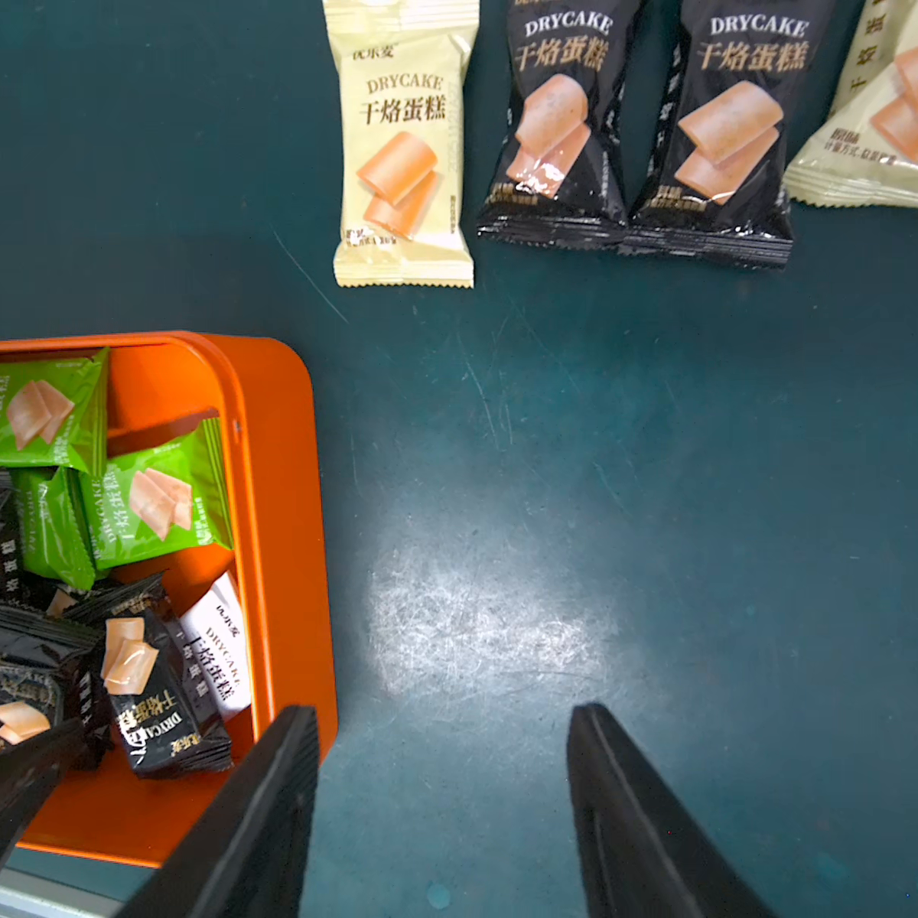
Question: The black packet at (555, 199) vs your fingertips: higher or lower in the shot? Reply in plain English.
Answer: The black packet at (555, 199) is higher in the shot.

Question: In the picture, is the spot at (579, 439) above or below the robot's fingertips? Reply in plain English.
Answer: In the picture, the spot at (579, 439) is above the robot's fingertips.

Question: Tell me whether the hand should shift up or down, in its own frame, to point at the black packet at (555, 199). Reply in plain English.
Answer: To aim directly at the black packet at (555, 199), the end effector must shift, in its own frame, up.

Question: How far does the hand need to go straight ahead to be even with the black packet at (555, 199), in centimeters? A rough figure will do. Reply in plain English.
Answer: Ignoring sideways offset, the black packet at (555, 199) is ahead of the fingertips along the tool axis by 13 centimeters.

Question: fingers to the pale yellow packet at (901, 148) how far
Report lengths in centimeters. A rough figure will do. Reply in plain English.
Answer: The distance from the fingertips to the pale yellow packet at (901, 148) is 21 centimeters.

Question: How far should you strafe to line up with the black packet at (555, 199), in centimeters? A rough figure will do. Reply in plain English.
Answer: To be in line with the black packet at (555, 199), the fingertips should slide 5 centimeters right.

